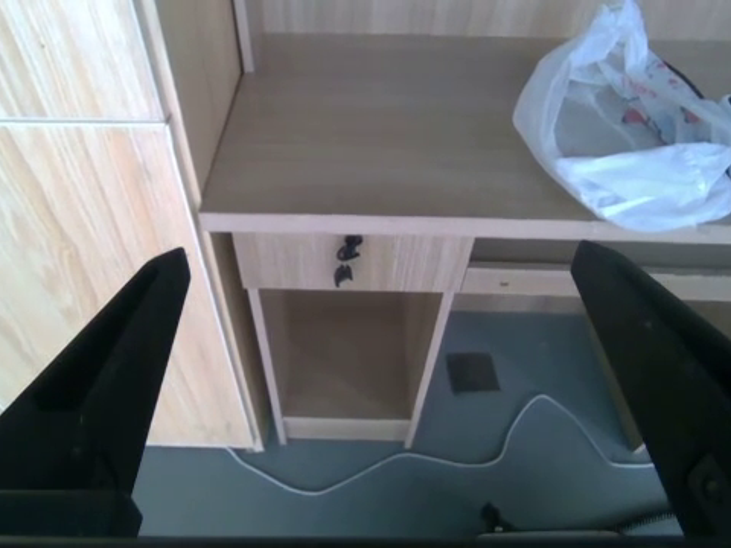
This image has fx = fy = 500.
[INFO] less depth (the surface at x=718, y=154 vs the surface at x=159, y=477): The surface at x=718, y=154.
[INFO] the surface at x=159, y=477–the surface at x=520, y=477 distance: 74.3 cm.
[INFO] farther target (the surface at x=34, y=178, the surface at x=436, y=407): The surface at x=436, y=407.
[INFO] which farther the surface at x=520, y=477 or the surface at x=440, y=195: The surface at x=520, y=477.
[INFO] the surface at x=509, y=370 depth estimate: 119.9 cm.
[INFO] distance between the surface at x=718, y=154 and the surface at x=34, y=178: 70.0 cm.
